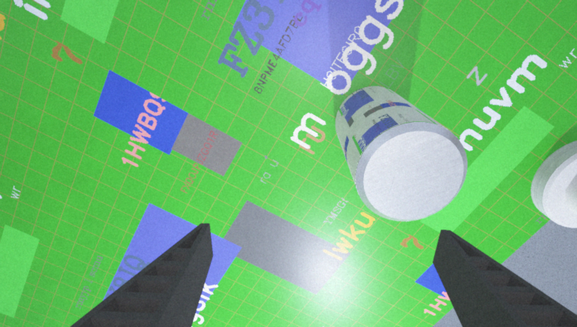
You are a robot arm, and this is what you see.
the surface at (352, 267)/the can at (399, 155) farther from lens:
surface at (352, 267)
the surface at (1, 168) observed depth (metres):
0.331
camera range to the surface at (288, 118) (metres):
0.302
the surface at (281, 137) distance from viewpoint (metres):
0.310
the surface at (479, 134) distance from lens (metres):
0.304
the surface at (352, 267) to the can at (399, 155) straight line (metres):
0.225
farther one between the surface at (503, 263) and the surface at (30, 220):
surface at (503, 263)
